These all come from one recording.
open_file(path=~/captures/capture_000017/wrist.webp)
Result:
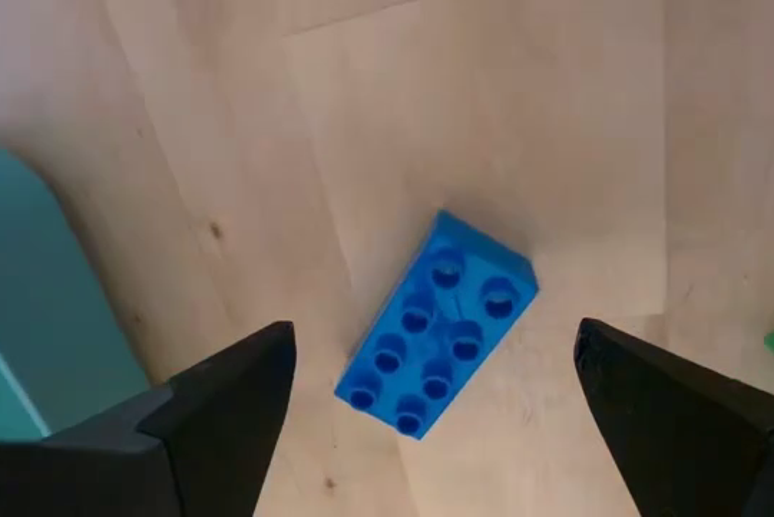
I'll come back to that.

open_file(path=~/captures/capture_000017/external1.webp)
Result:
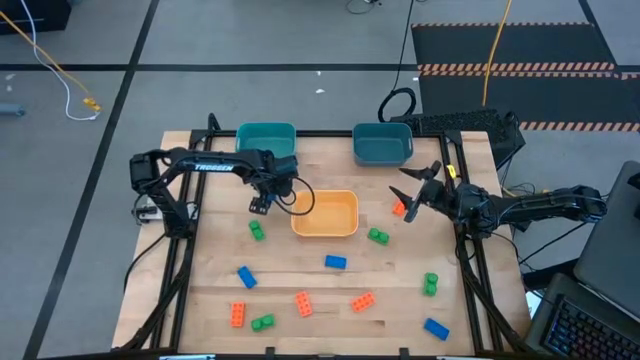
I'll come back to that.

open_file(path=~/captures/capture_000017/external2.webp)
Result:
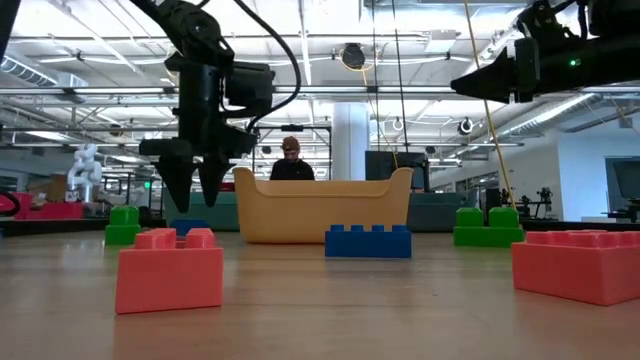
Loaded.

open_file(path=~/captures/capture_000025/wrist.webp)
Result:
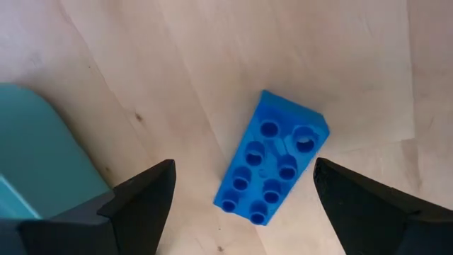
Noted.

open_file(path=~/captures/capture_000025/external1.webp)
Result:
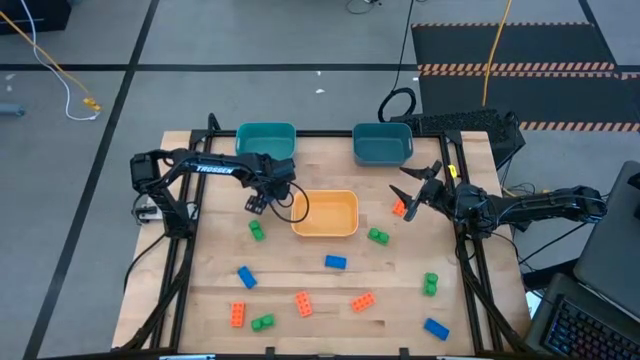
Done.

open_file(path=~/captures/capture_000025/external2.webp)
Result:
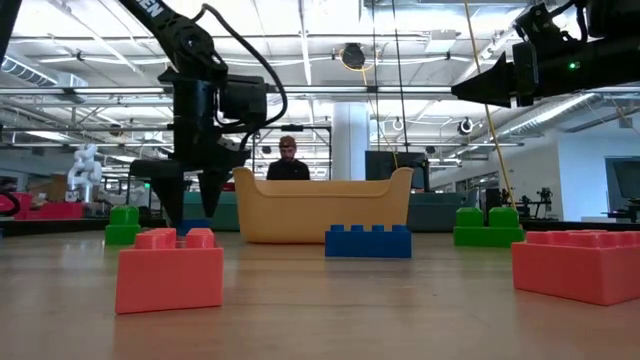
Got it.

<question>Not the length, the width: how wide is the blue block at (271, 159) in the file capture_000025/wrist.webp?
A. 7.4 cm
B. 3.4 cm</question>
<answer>B.</answer>
